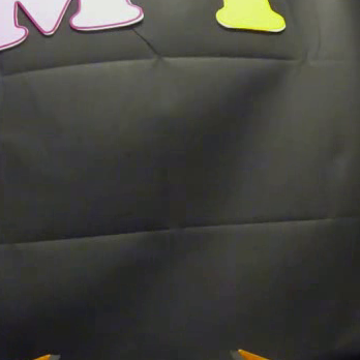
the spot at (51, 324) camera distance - 61.3 cm
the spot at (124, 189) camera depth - 64.1 cm
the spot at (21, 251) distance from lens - 60.8 cm
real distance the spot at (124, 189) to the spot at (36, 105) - 26.4 cm
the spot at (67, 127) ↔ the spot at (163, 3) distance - 37.6 cm
